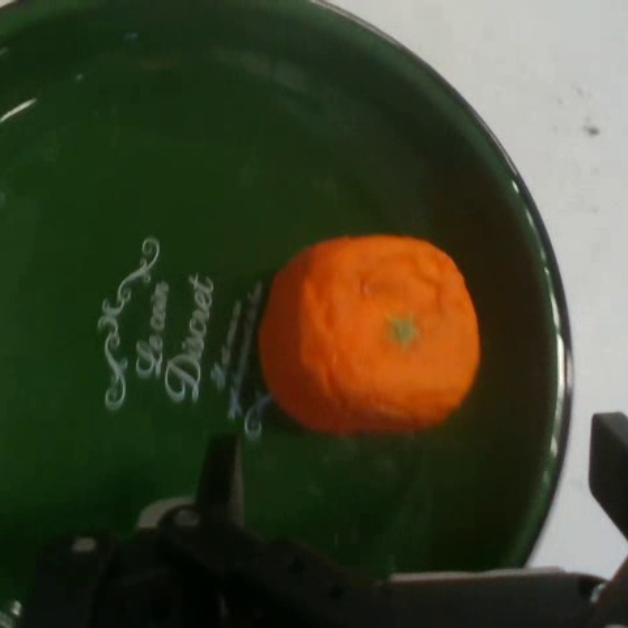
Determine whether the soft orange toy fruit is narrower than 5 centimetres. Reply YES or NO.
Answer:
NO
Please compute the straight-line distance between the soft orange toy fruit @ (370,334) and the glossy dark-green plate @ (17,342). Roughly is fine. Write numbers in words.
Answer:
Eleven centimetres
